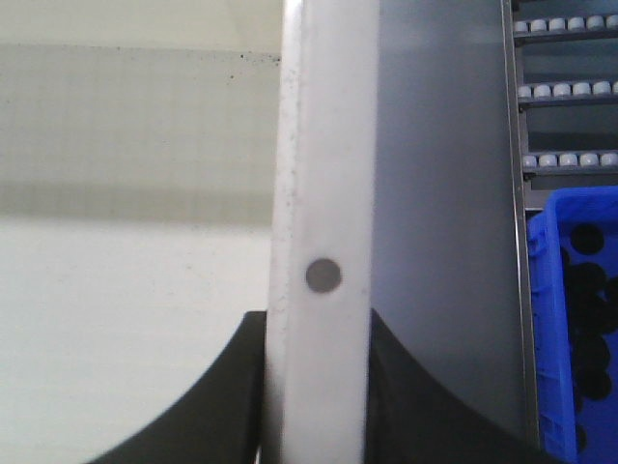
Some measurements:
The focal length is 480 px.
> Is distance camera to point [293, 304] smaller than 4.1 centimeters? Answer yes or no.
no
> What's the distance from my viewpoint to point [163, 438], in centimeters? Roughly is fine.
approx. 7 centimeters
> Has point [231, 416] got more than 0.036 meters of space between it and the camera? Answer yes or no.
yes
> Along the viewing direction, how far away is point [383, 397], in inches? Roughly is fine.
approx. 4 inches
